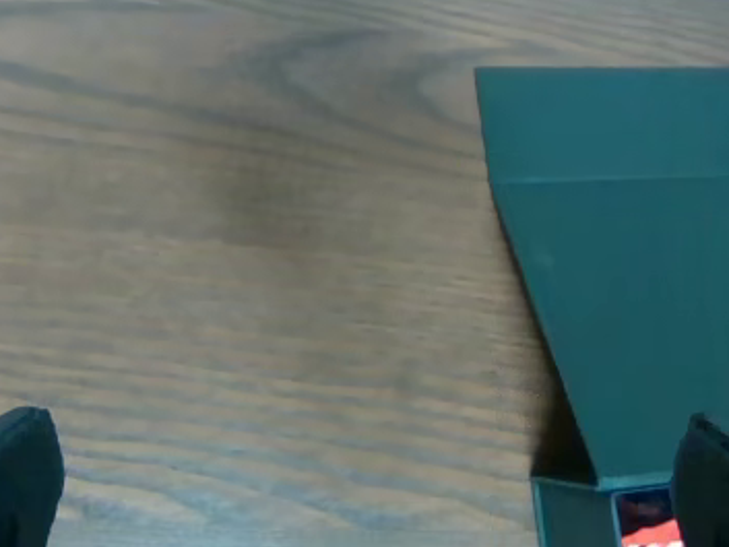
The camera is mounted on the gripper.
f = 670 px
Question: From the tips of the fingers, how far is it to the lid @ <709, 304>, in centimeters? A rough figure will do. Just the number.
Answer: 31

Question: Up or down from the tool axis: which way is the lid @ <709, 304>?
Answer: down

